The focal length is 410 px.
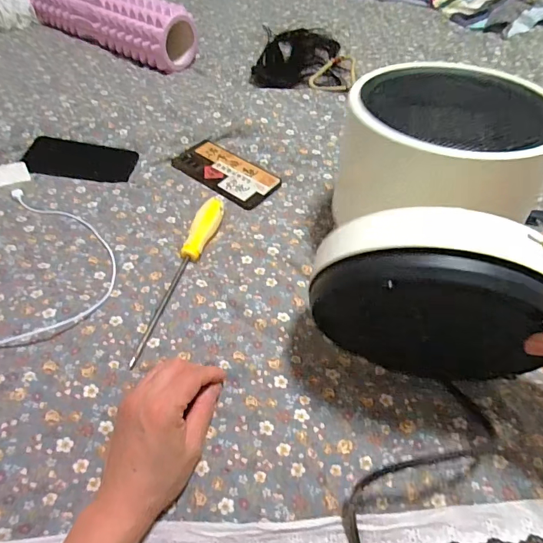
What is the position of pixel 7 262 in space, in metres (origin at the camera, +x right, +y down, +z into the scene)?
(-0.299, -0.011, 0.456)

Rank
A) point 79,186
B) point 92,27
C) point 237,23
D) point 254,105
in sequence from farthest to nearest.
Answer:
point 237,23, point 92,27, point 254,105, point 79,186

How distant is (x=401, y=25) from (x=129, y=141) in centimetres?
76.3

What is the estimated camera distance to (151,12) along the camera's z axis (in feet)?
2.487

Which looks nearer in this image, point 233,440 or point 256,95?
point 233,440

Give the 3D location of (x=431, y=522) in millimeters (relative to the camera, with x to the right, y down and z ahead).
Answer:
(127, 198, 338)

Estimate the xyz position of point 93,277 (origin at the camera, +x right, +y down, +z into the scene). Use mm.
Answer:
(-201, 6, 455)

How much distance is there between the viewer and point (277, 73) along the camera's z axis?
795mm

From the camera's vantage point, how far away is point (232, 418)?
0.369 meters

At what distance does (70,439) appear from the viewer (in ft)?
1.139

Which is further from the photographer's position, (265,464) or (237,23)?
(237,23)

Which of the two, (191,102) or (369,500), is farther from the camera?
(191,102)

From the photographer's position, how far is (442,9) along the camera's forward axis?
1.023 metres

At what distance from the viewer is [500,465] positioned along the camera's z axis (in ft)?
1.155

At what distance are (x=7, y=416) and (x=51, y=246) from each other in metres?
0.212

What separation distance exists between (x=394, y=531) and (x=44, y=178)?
0.587 meters

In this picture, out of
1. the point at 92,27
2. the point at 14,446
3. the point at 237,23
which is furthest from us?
the point at 237,23

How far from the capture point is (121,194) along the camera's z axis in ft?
1.826

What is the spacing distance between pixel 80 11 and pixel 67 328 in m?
0.763

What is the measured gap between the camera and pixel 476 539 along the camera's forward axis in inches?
13.14

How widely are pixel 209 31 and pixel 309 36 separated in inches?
9.50

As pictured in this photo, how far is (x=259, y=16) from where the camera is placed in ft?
3.288

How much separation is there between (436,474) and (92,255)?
41.4 centimetres
